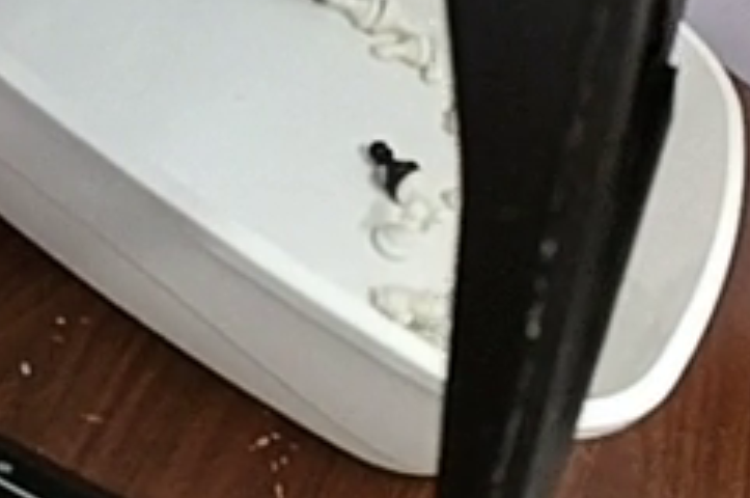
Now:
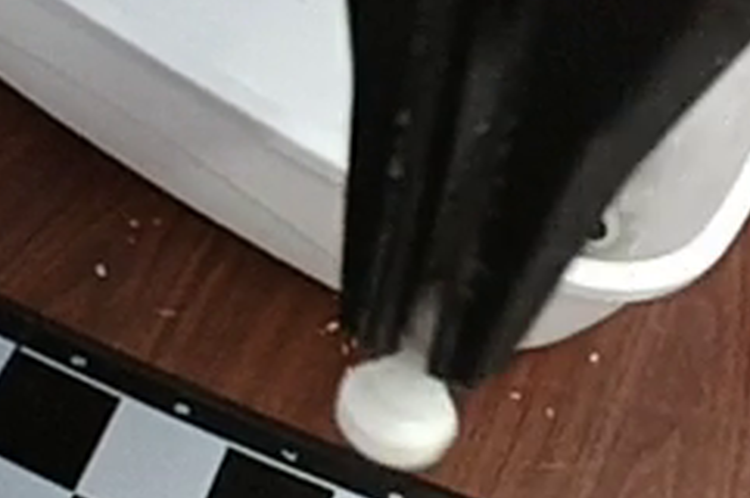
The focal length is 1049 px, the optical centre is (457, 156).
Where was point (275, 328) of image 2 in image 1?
[204, 441]
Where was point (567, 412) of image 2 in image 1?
out of view
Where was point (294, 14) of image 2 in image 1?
[230, 110]
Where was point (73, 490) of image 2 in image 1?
out of view
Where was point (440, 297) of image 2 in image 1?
moved
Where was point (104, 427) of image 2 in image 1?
out of view
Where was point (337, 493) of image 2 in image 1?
out of view
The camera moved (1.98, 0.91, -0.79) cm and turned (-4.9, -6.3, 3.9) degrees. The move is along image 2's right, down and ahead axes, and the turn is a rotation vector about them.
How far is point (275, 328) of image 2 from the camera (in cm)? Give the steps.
In image 1: (204, 441)
Lens distortion: too large to triangulate
Depth ≈ 32.0 cm
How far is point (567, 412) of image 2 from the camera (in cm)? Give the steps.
In image 1: out of view, so can't triangulate
Depth ≈ 33.7 cm
